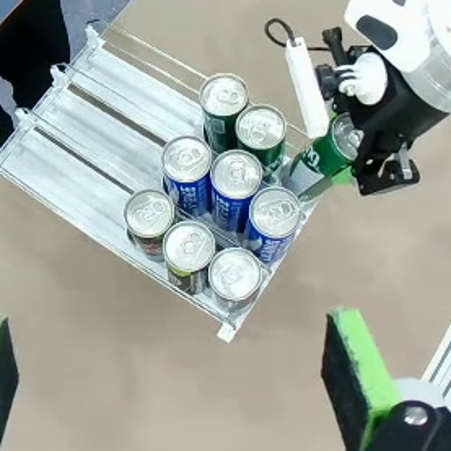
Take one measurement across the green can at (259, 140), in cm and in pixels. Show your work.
Real size ~ 4.6 cm
Edge pixels: (238, 139), (284, 143)
Size in pixels = sqrt((284 - 238)**2 + (143 - 139)**2) = 46 px
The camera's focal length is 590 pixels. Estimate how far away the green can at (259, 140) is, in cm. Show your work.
Distance = focal length * real size / size in pixels = 590 * 4.6 / 46 = 59.0 cm
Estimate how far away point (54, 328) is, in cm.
66.1
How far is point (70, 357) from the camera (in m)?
0.647
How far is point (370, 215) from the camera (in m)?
0.690
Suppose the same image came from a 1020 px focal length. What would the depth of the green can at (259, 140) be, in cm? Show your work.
Distance = focal length * real size / size in pixels = 1020 * 4.6 / 46 = 102.0 cm
